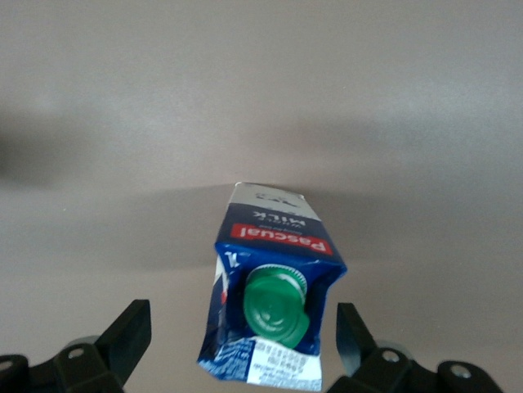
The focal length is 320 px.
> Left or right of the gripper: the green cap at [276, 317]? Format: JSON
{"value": "right"}
